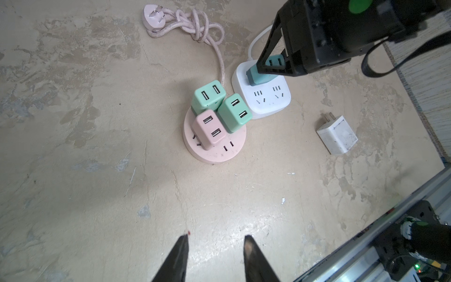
If the image's left-right axis were kept as is, which side of the white power strip at [266, 97] would the white plug at [337, 135] be on: right or left?
right
If the box drawn around the white plug at [337, 135] is expanded until it covers the white power strip at [266, 97] too, which vertical edge of the box stays where it was, the right or left one?
right
